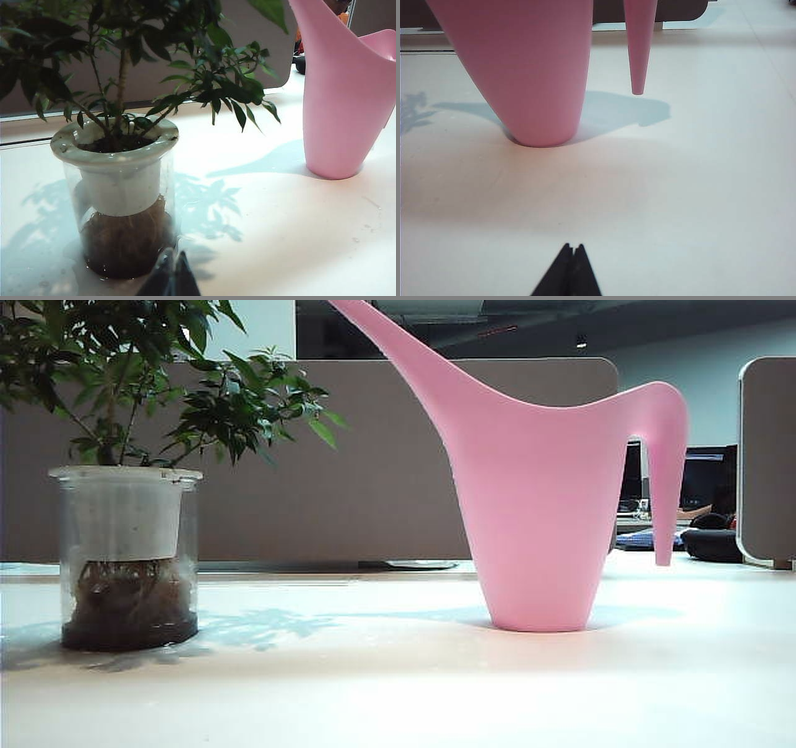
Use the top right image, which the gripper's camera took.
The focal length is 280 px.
Which one's further back, the can seen at <534, 68> or the point at <436, 43>?
Answer: the point at <436, 43>
Report the depth value at the point at <605, 268>. Measure in cm. No need to be exact. Say it as you would aloud.
Answer: twenty-one centimetres
Estimate the camera's range to the point at <554, 202>. Measure in cm. No need to be exact. Say it as you would aloud.
Answer: twenty-seven centimetres
Not the pixel distance, the real one: how far is the can seen at <534, 68> from the point at <554, 202>? Measure in cm. No need to be exact. Say it as you would aloud.
Answer: thirteen centimetres
Hey, which is nearer the camera, the point at <721, 279> or the point at <625, 137>?
Answer: the point at <721, 279>
